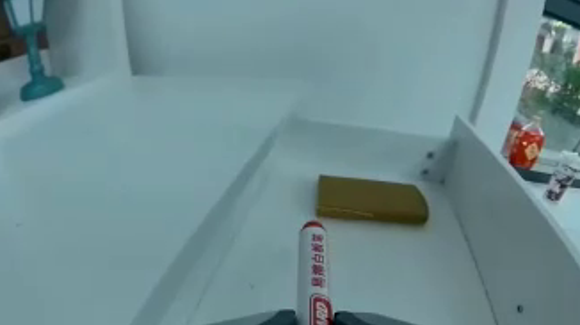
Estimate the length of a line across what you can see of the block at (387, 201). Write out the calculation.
Physical span ≈ 15.1 cm
Edge pixels: (318, 196), (428, 205)
Span in the image = √((428 - 318)² + (205 - 196)²) = 110 px
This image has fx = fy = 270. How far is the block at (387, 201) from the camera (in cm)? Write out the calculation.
Distance = focal length × physical span / span in the image = 270 × 15.1 / 110 = 37.1 cm
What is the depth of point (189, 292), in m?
0.203
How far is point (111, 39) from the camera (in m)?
0.385
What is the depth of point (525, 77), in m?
0.492
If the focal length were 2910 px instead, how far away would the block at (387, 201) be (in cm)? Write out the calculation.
Distance = focal length × physical span / span in the image = 2910 × 15.1 / 110 = 399.5 cm
